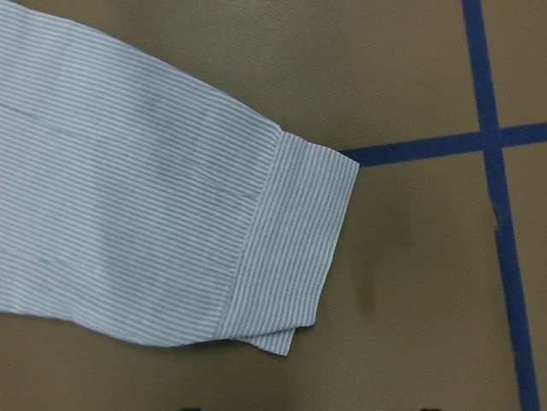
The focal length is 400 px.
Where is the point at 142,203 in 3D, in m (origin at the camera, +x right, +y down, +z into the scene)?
(-0.066, 0.000, 0.198)

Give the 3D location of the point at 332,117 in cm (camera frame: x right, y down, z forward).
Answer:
(3.0, -4.4, 20.2)

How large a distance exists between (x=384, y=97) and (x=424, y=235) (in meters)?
0.073

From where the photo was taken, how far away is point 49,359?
19.7cm

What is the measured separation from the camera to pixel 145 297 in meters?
0.192

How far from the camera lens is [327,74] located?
7.98 inches

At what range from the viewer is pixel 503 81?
203 mm

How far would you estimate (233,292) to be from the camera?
0.192 meters

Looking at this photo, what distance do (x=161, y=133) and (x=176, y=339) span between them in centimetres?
10.1

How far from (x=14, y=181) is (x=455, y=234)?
0.733 ft

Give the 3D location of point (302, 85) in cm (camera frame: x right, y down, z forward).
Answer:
(1.5, -6.1, 20.2)

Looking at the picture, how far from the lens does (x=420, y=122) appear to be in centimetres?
20.2

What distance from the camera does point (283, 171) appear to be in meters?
0.197

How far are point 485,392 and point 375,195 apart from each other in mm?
113

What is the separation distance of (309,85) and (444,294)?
0.126 meters

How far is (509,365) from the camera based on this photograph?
19.9 cm

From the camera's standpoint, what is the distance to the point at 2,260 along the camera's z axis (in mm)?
196

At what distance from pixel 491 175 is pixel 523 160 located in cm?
1.9
